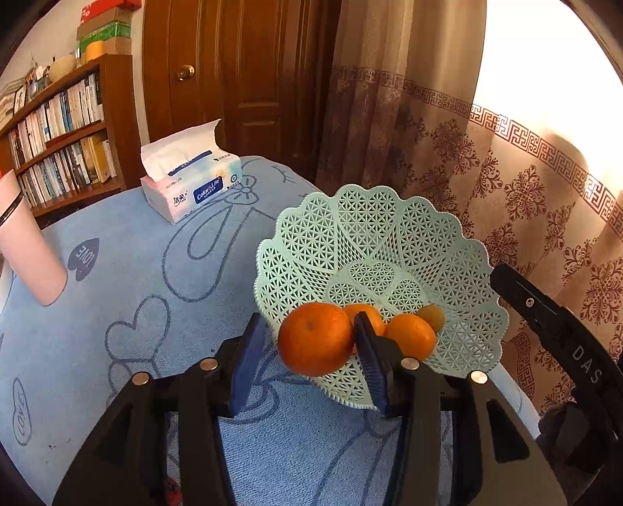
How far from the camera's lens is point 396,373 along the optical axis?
0.069 meters

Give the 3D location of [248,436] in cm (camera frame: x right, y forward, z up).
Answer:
(-4.2, 12.7, -12.3)

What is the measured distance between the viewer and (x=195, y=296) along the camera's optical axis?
0.201 meters

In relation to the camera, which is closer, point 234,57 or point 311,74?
point 234,57

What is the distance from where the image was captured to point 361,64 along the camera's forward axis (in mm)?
540

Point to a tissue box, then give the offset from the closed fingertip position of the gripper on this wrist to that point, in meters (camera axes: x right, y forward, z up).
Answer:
(191,182), offset (-0.147, 0.133, 0.127)

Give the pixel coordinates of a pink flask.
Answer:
(23, 249)

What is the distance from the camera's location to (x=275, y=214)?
0.961ft

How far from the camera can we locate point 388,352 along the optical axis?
80 millimetres

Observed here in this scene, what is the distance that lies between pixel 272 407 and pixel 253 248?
0.160 meters

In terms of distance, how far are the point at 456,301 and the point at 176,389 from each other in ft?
0.772

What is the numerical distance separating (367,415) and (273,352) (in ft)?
0.289

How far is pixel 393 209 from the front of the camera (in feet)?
0.820

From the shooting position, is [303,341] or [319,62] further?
[319,62]

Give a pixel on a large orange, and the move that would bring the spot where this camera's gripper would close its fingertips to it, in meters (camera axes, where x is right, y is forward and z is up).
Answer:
(315, 338), offset (0.003, -0.039, 0.002)

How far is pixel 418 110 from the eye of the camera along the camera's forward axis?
57.9 centimetres

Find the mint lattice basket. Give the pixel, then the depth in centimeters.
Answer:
[373,241], 25.5 centimeters

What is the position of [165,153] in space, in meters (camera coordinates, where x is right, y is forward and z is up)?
(-0.187, 0.249, 0.134)

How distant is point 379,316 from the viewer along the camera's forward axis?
0.168 m

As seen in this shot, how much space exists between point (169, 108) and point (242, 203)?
0.876 m

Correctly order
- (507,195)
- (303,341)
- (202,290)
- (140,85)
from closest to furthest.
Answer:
(303,341)
(202,290)
(507,195)
(140,85)

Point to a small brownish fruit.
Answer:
(432, 316)

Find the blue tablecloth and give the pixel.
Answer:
(116,295)
